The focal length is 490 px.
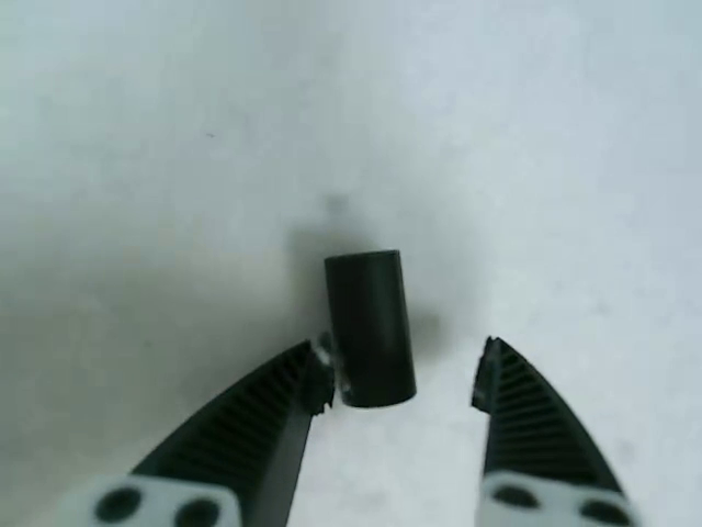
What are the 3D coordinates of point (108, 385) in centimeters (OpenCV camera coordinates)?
(-6.7, 3.2, 13.1)

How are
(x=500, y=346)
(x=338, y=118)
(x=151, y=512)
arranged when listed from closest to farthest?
(x=151, y=512)
(x=500, y=346)
(x=338, y=118)

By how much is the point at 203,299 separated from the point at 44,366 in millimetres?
42

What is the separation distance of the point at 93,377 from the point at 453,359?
102 millimetres

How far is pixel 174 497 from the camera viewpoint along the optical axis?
0.252 ft

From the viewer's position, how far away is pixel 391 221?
0.147 meters

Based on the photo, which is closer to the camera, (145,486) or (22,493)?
(145,486)

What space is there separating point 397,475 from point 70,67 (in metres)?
0.144

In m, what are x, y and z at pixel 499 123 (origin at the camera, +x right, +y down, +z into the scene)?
(0.043, -0.044, 0.154)

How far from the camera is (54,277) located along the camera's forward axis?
0.126 meters

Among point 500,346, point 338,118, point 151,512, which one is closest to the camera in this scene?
point 151,512

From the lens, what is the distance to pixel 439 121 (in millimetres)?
149

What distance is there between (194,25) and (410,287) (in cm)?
9.3

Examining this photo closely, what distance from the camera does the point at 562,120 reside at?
16.0 centimetres

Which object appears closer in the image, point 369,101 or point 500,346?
point 500,346

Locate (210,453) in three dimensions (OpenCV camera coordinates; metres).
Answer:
(-0.027, 0.034, 0.089)

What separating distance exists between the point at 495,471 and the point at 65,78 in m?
0.133

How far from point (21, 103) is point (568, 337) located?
0.171m

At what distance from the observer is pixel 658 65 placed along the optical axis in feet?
0.555

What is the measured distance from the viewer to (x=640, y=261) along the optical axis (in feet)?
0.557

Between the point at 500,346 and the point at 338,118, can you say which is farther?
the point at 338,118

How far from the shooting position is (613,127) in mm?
165

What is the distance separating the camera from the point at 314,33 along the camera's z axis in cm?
13.8
